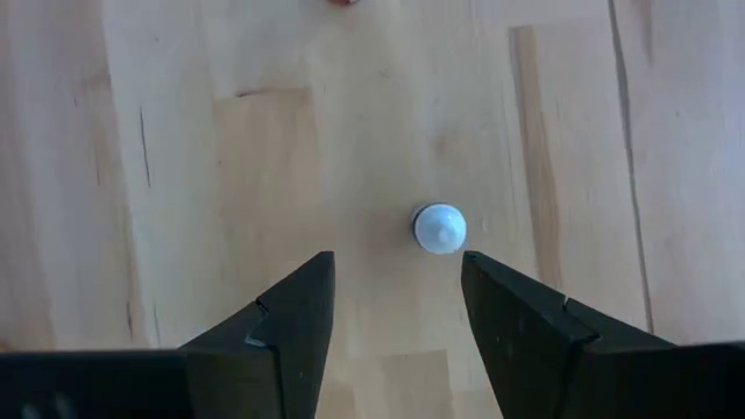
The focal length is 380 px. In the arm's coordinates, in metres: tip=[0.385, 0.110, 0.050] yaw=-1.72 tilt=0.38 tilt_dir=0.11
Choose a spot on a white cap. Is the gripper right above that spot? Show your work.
White cap: pixel (440, 228)
Where the gripper would land: (408, 249)
Gap right in the image ~ 0.011 m
Gap up in the image ~ 0.012 m
Image right, in the arm's axes = (cos(yaw), sin(yaw)) = (cos(-1.72), sin(-1.72)) = (-0.149, -0.989)
Image up, in the arm's axes = (-sin(yaw), cos(yaw)) = (0.989, -0.149)
Move = gap right * image right + gap up * image up = 0.011 * (-0.149, -0.989) + 0.012 * (0.989, -0.149) = (0.010, -0.013) m
Goal = tip + move = (0.385, 0.110) + (0.010, -0.013) = (0.395, 0.097) m
Length of the move = sqrt(0.010**2 + (-0.013)**2) = 0.016 m
Lined up (within 0.02 m)? 0.016 < 0.02, so yes
